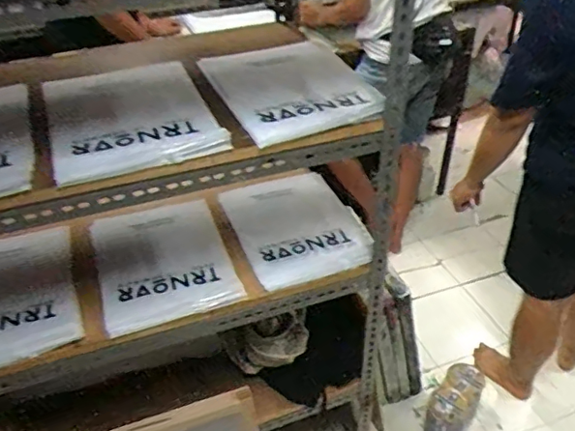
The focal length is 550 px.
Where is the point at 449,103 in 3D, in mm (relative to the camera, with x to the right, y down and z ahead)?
(666, -459, 2278)

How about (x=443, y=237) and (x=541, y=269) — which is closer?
(x=541, y=269)

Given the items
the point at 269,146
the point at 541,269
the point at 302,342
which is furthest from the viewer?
the point at 541,269

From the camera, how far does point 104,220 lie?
1183mm

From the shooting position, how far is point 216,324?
1.01 metres

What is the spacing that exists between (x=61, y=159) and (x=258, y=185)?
585 mm

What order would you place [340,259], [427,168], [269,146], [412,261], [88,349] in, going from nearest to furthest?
[269,146]
[88,349]
[340,259]
[412,261]
[427,168]

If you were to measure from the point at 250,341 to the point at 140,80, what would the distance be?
0.61m

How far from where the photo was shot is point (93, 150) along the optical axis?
81.3cm

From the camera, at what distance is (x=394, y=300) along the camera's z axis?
1.47 metres

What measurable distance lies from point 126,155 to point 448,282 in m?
1.65

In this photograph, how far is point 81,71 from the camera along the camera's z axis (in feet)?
3.47

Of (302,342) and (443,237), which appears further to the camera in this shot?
(443,237)

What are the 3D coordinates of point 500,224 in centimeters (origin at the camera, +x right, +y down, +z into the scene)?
(86.6, 3.7, 225.1)

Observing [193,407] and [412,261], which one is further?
[412,261]

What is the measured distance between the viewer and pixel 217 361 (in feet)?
4.17

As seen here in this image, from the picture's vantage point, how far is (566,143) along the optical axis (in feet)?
3.81

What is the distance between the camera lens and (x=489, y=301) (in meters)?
2.10

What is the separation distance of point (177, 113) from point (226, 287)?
0.33 m

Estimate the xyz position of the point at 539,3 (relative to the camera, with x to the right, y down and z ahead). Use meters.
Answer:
(0.477, -0.402, 1.049)

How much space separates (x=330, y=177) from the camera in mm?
1661

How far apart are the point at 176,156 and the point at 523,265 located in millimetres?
1001

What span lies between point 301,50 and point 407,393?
1.10m
